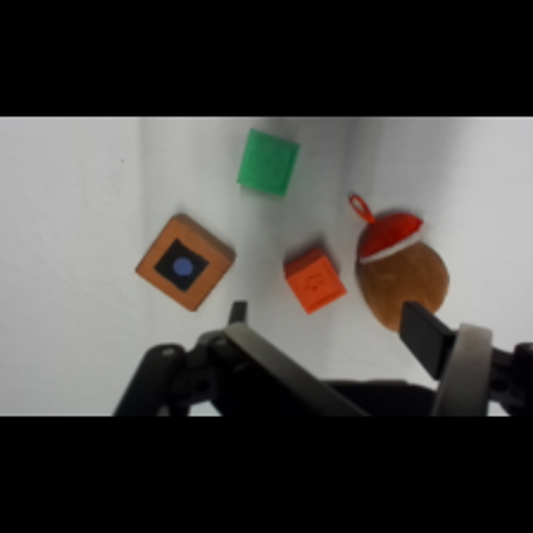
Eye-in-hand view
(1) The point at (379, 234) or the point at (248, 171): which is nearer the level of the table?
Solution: point at (379, 234)
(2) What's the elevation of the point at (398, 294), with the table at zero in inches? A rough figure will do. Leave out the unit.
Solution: 3
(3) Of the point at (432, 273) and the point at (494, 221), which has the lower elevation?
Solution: point at (494, 221)
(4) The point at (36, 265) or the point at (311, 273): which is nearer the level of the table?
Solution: point at (36, 265)
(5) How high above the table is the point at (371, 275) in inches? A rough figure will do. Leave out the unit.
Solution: 2
